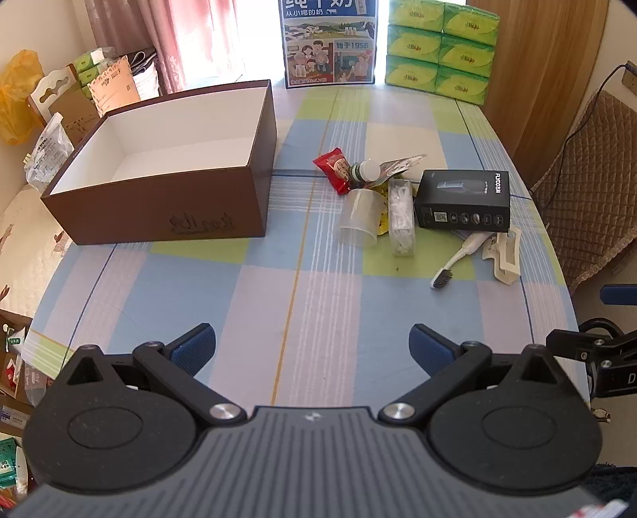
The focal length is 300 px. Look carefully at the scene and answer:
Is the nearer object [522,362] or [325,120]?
[522,362]

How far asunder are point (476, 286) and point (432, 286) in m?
0.063

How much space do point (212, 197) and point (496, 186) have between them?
34.5 cm

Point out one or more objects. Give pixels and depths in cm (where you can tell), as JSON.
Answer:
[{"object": "black carton", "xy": [464, 199], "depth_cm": 32.3}, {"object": "checked tablecloth", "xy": [254, 295], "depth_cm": 33.0}, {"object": "toothbrush", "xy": [471, 244], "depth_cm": 33.6}, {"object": "brown box", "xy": [167, 175], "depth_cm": 28.6}, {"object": "clear cup", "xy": [360, 217]}, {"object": "red packet", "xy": [333, 169], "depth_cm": 41.5}]

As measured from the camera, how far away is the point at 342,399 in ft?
0.849

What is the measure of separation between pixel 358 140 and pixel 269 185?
7.65 inches

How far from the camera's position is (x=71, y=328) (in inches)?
11.65

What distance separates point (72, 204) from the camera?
0.305 m

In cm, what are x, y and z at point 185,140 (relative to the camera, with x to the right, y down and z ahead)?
(-24.6, -21.6, 50.6)

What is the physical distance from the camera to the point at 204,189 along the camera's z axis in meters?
0.307

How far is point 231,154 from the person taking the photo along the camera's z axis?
0.486m

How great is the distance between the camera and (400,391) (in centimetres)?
25.9

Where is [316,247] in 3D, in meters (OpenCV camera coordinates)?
(0.004, -0.006, 0.367)

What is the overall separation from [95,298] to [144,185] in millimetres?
180

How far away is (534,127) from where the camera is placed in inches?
27.92

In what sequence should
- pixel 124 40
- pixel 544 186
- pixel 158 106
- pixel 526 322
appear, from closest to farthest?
pixel 526 322
pixel 158 106
pixel 544 186
pixel 124 40

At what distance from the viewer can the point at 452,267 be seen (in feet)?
1.119

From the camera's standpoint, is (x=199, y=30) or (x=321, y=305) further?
(x=199, y=30)
